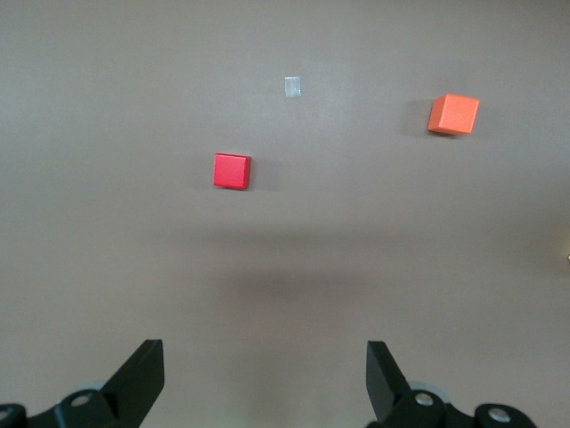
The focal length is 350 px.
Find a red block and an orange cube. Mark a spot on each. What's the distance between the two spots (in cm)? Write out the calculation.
Red block: at (232, 168), depth ≈ 51.8 cm
Orange cube: at (454, 111), depth ≈ 49.3 cm
Gap in the image plane ≈ 33.2 cm
Depth gap = 51.8 - 49.3 = 2.5 cm
Straight-line distance = sqrt(gap in the image plane^2 + depth gap^2) = sqrt(33.2^2 + 2.5^2) = 33.3 cm
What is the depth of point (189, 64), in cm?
53.6
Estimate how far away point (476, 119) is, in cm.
54.1
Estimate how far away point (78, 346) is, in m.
0.635
